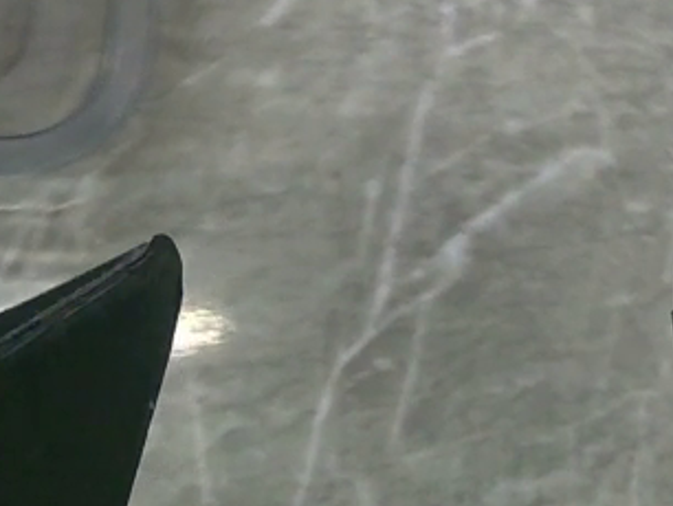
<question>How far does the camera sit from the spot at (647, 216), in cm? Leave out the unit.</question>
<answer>38.2</answer>
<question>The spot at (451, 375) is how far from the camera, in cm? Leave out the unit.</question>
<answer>35.6</answer>
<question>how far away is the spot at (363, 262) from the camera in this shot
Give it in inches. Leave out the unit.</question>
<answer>14.2</answer>
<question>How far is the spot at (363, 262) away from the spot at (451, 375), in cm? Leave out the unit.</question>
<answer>5.8</answer>
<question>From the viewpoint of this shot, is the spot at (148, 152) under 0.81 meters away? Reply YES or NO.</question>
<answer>YES</answer>
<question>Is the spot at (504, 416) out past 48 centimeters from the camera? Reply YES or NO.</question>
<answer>NO</answer>
